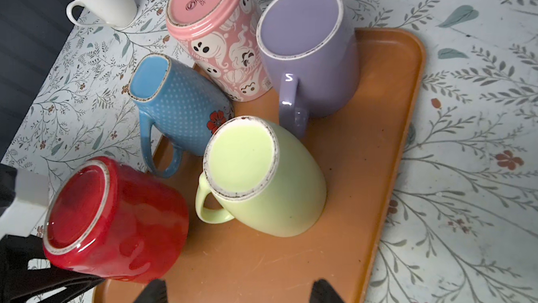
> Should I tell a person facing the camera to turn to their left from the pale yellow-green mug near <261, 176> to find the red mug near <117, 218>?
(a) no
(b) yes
a
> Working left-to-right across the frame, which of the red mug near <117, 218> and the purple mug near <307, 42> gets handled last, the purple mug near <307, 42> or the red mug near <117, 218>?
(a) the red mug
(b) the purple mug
b
